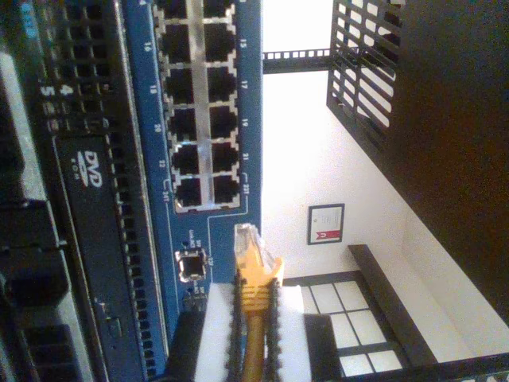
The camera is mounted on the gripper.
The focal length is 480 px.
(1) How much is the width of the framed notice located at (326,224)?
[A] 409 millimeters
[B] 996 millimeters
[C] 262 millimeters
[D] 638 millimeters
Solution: [C] 262 millimeters
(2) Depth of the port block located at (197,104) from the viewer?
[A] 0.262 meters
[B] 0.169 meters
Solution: [B] 0.169 meters
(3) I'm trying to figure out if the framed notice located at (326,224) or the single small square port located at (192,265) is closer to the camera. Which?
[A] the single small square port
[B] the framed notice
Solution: [A] the single small square port
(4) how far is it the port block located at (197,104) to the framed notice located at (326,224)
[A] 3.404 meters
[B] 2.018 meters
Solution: [A] 3.404 meters
